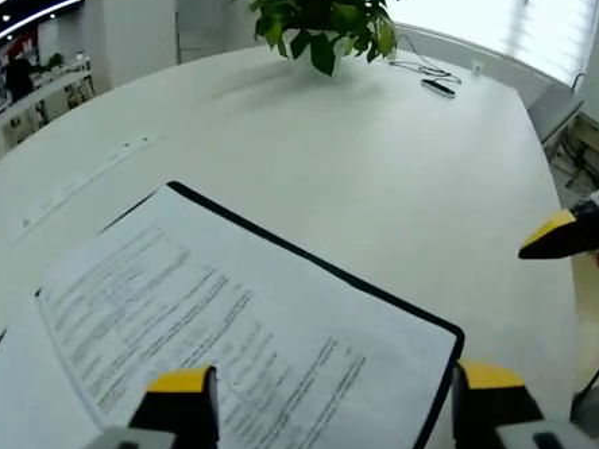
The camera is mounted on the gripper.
depth of the page near 236,333
Give it in millimeters.
Answer:
165
From this vantage point, how far off is the spot at pixel 426,144? Give it in millimeters.
Answer:
387
What depth would a depth sensor at the camera report for the spot at pixel 511,109? Give it in millimeters.
Answer:
696
Pick the farther one: the spot at pixel 134,188 or the spot at pixel 203,103.
Answer:
spot at pixel 203,103
Which one is farther, camera-wise: the spot at pixel 502,39 or the spot at pixel 437,401?
Answer:
spot at pixel 502,39
Is the spot at pixel 398,61 less than 1400mm out from the lens? (yes/no)
Answer:
Yes
Taking depth into account, what's the distance between the spot at pixel 398,61 and the spot at pixel 511,109? Give it in millimeters.
Answer:
521
